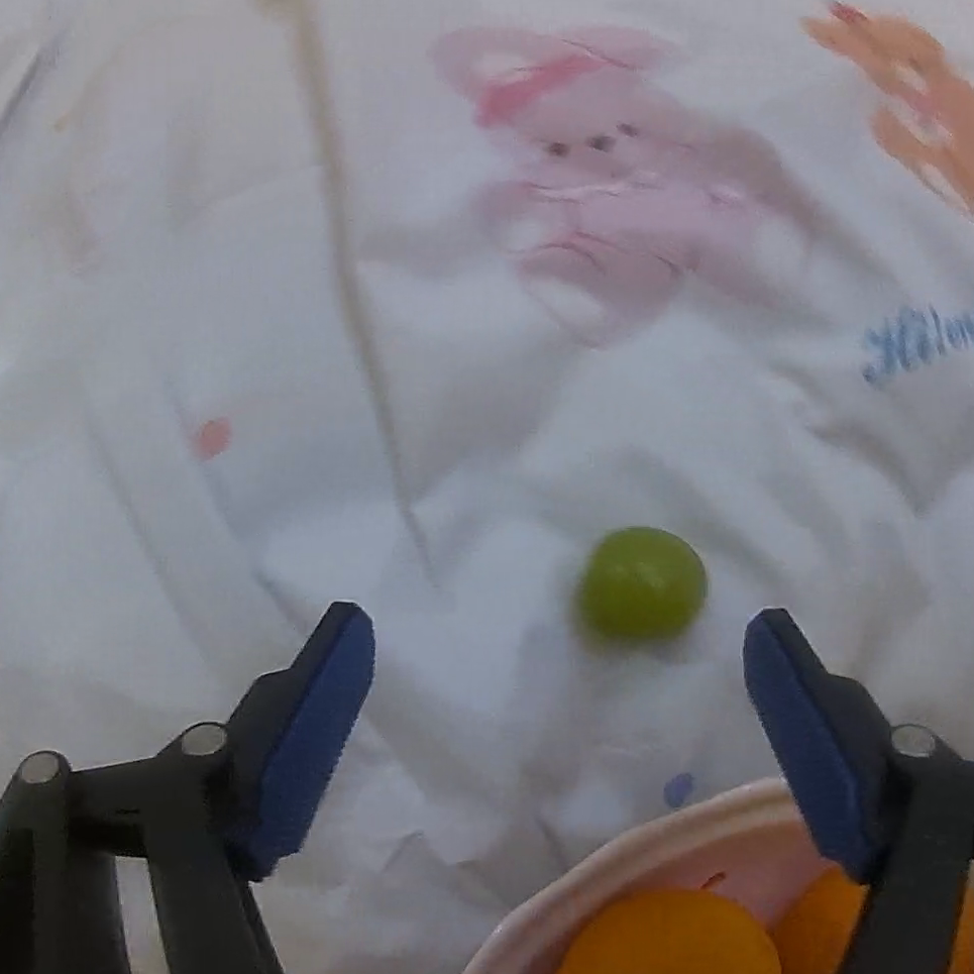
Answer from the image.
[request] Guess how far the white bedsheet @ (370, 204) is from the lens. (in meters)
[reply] 0.175 meters
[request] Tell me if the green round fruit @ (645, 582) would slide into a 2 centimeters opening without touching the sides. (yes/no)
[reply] no
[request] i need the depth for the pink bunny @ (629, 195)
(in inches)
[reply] 7.9 inches
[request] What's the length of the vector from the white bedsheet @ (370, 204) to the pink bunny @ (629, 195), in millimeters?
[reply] 86 millimeters
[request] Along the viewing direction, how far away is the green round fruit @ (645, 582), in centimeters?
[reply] 14.8 centimeters
